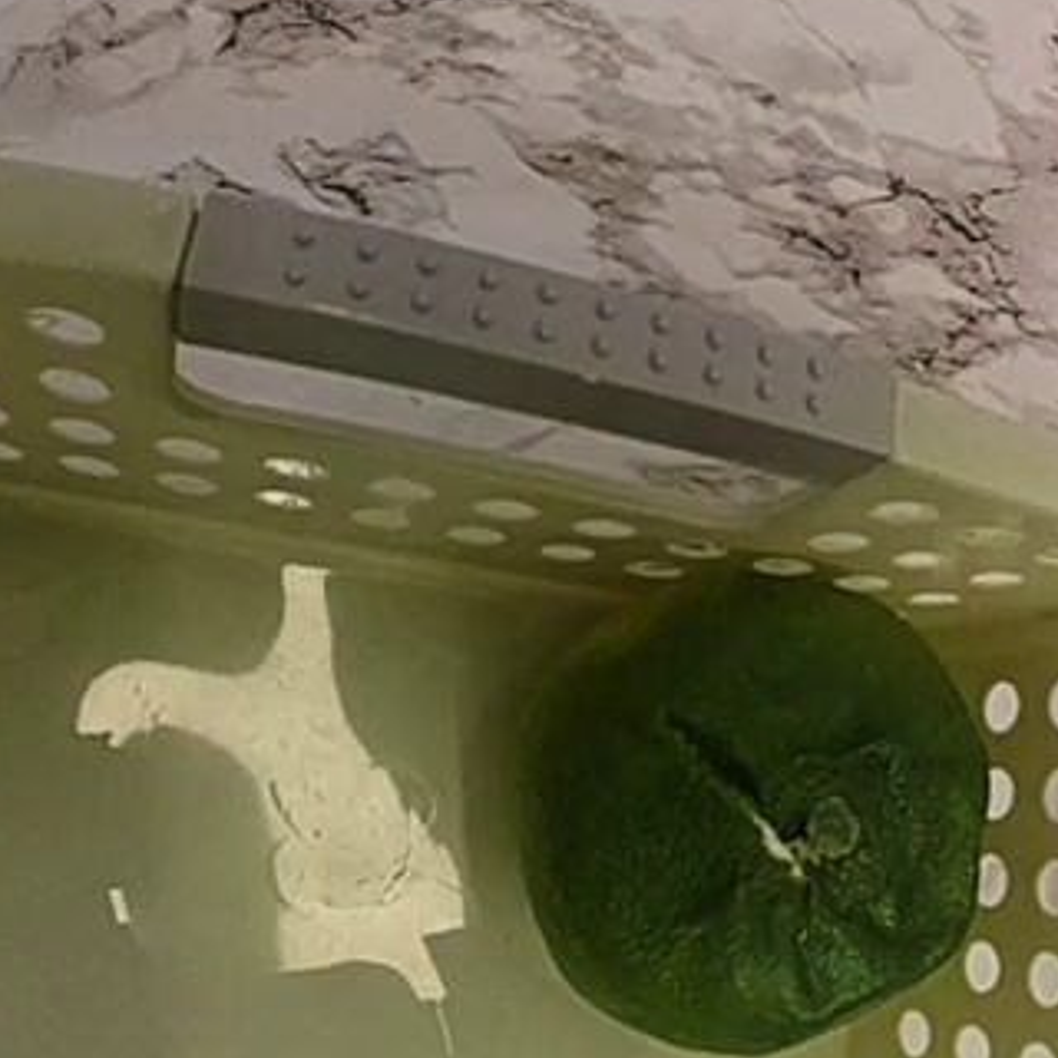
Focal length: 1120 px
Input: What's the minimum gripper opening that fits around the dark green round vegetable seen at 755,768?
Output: 6.6 cm
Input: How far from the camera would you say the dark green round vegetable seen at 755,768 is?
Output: 14.3 cm
